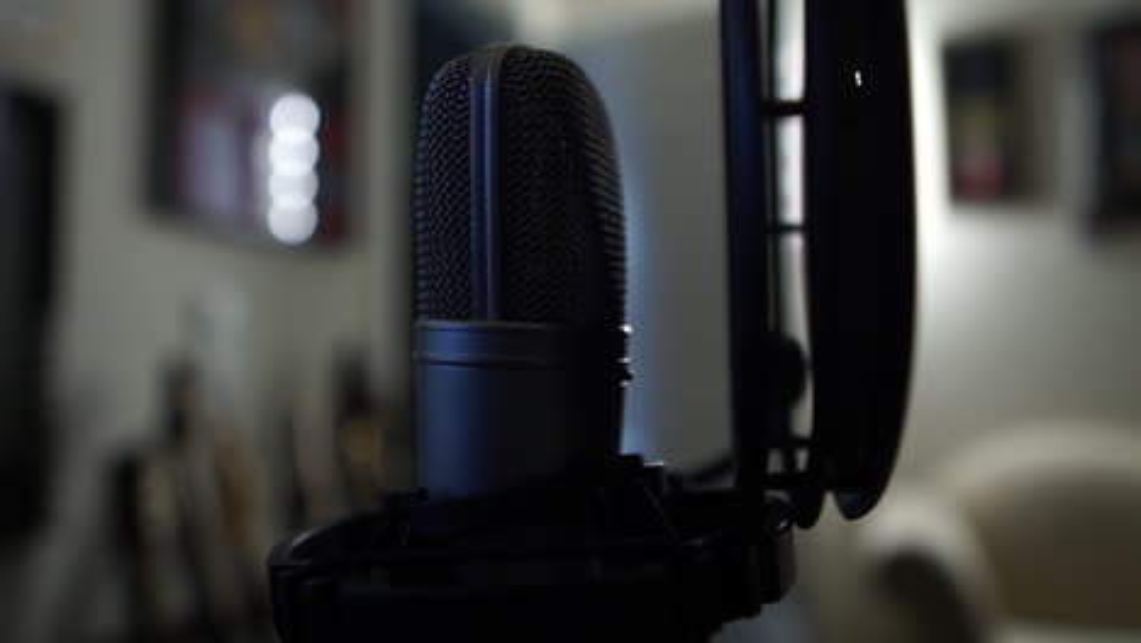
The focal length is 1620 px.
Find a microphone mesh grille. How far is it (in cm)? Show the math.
Location: (530, 198)
Endpoints: (508, 52), (542, 320)
Size in pixels = √((542 - 508)² + (320 - 52)²) = 270 px
Physical size ≈ 7.0 cm
Depth = focal length · physical size / size in pixels = 1620 · 7.0 / 270 = 42.0 cm
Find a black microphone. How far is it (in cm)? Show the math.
Location: (518, 276)
Endpoints: (513, 485), (518, 47)
Size in pixels = √((518 - 513)² + (485 - 47)²) = 438 px
Physical size ≈ 11.3 cm
Depth = focal length · physical size / size in pixels = 1620 · 11.3 / 438 = 41.8 cm
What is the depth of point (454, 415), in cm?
41.3
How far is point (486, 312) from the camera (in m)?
0.42
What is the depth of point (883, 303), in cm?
40.9
